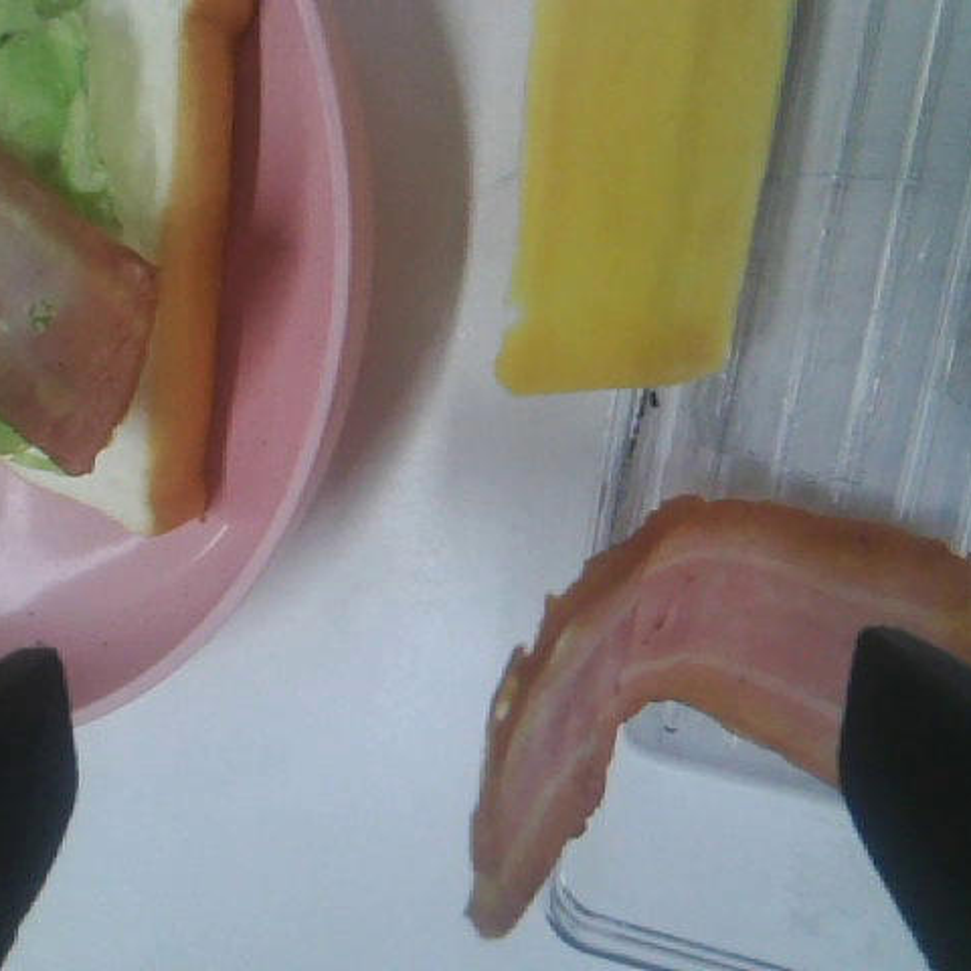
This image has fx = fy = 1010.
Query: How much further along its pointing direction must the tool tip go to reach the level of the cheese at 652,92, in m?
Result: 0.026 m
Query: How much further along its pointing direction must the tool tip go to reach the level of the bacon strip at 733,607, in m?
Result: 0.050 m
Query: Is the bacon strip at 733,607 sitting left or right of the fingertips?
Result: right
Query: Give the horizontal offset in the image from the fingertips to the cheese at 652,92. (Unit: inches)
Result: 1.0 in right
